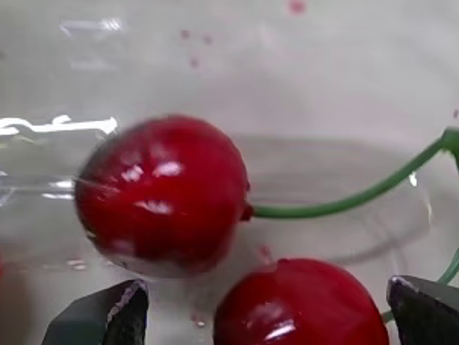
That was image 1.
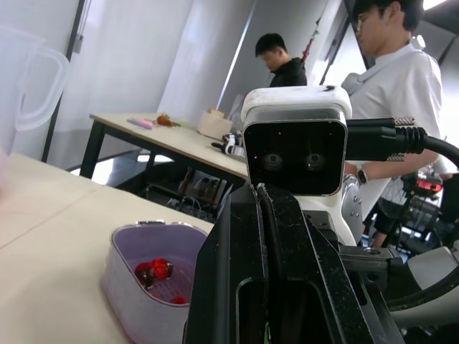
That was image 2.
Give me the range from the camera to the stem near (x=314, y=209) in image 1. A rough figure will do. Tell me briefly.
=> About 118 mm from the camera.
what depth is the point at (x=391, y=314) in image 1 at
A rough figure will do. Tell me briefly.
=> 111 mm, roughly.
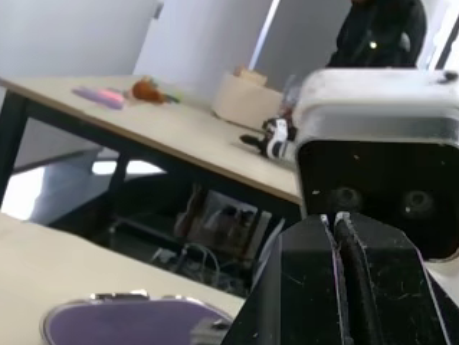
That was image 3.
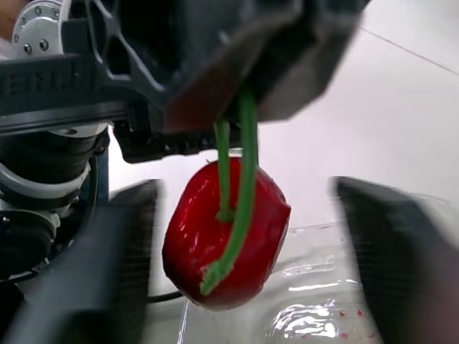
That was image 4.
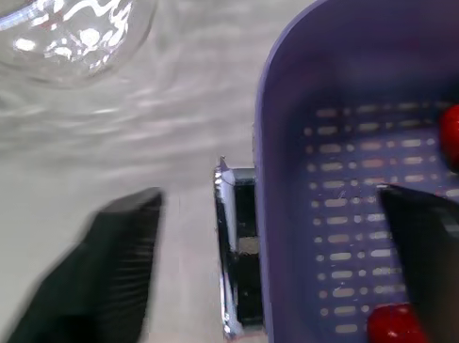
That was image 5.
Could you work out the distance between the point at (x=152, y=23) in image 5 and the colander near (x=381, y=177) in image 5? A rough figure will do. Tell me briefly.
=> approx 115 mm
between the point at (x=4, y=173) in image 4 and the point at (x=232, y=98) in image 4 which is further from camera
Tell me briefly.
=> I think the point at (x=4, y=173) in image 4.
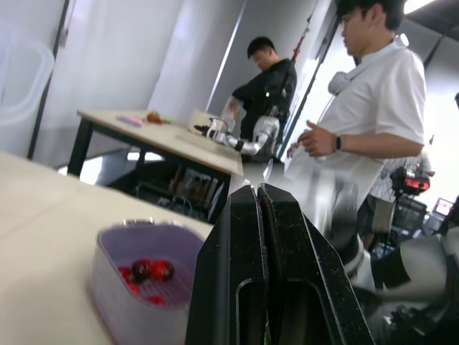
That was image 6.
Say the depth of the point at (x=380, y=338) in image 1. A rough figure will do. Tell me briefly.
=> Maybe 93 mm.
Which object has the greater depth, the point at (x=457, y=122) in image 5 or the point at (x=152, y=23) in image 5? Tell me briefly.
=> The point at (x=152, y=23) in image 5 is further away.
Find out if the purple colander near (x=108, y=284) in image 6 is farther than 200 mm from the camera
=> yes
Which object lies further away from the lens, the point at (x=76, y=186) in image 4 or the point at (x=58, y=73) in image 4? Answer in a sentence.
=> The point at (x=76, y=186) in image 4 is the more distant one.
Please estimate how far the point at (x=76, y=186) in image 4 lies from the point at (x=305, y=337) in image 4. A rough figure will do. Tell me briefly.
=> I'd say 181 mm.
